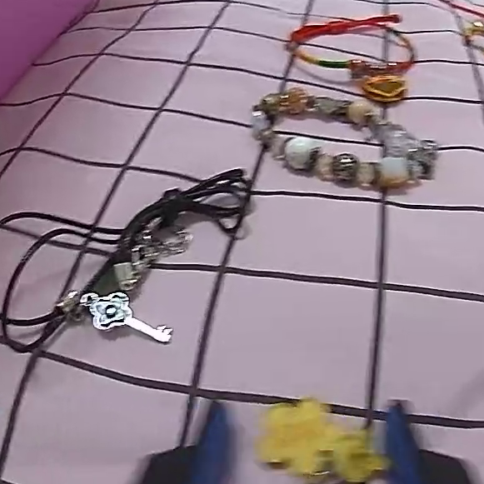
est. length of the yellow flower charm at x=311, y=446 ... 31 millimetres
